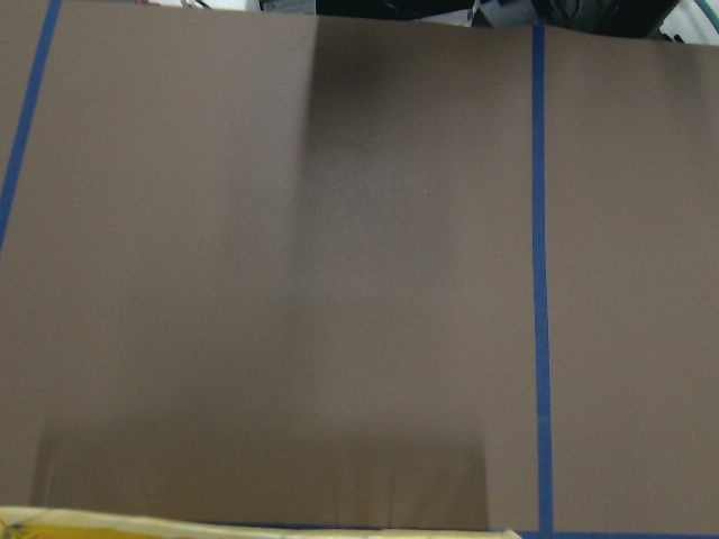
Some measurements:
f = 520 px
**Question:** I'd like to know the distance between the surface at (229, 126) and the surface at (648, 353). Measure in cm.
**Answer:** 37.3 centimetres

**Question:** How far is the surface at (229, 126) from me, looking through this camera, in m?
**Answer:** 0.430 metres

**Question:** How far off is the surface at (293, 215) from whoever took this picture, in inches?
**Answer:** 16.1 inches

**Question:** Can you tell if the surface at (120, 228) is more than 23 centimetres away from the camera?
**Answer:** yes

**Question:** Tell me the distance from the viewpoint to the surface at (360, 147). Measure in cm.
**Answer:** 42.8 centimetres

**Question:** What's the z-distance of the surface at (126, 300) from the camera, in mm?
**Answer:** 385 millimetres

